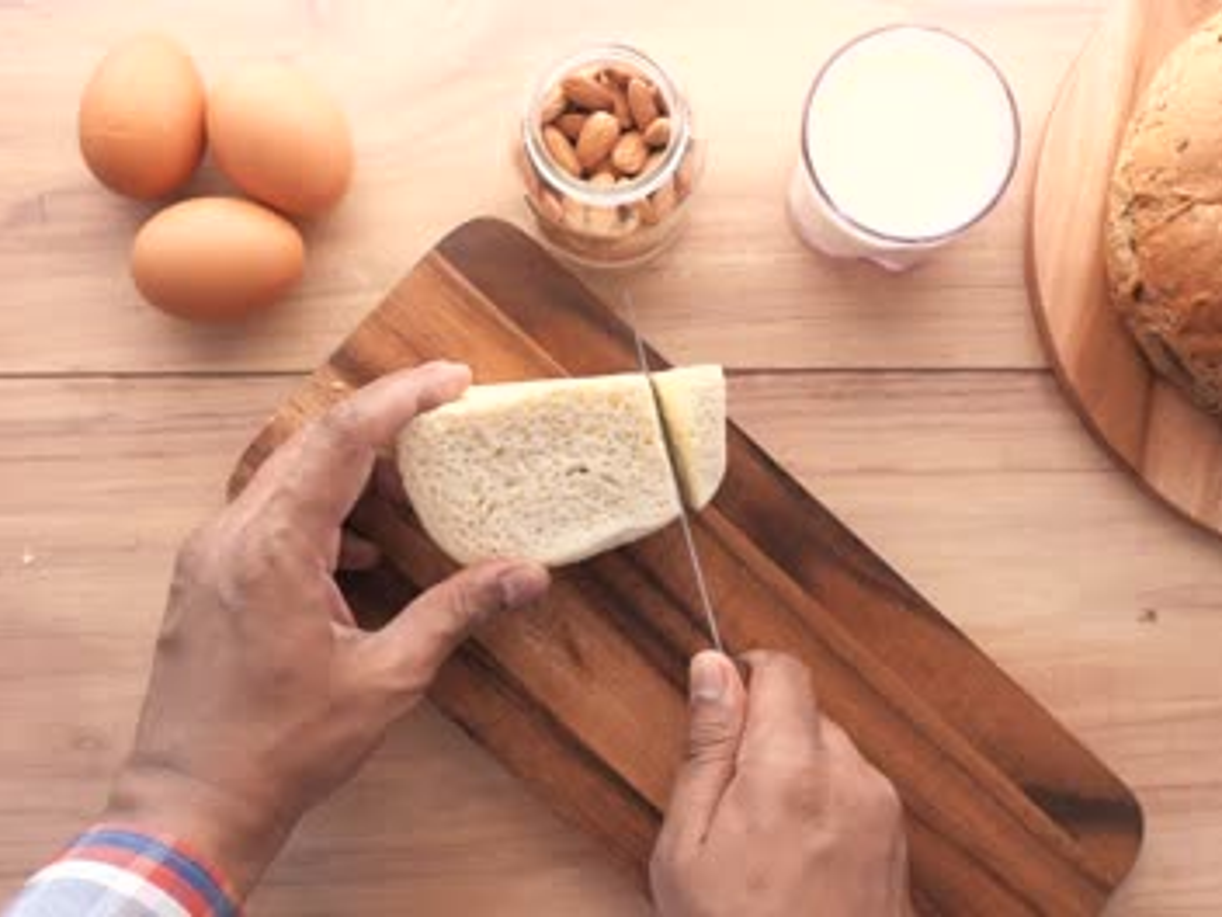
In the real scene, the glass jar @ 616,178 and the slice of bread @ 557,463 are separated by 9.9 cm, point to point.
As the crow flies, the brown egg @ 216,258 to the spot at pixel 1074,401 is 29.9 cm.
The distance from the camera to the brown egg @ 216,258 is 71.5 cm.
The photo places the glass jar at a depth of 72.3 cm.
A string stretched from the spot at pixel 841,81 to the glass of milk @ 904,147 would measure 3.1 cm.
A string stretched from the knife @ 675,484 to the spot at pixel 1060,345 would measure 14.6 cm.
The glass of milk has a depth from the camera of 73.9 cm.
